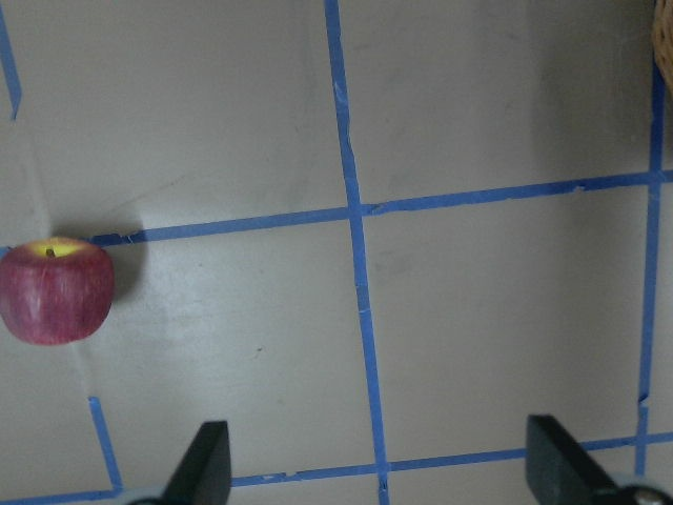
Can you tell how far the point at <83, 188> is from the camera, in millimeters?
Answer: 382
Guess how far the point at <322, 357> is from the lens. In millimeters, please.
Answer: 421
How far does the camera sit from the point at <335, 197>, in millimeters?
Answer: 384
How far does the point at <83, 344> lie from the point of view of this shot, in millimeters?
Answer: 416
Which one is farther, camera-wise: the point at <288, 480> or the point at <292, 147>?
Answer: point at <288, 480>
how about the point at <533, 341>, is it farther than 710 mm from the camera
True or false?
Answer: false
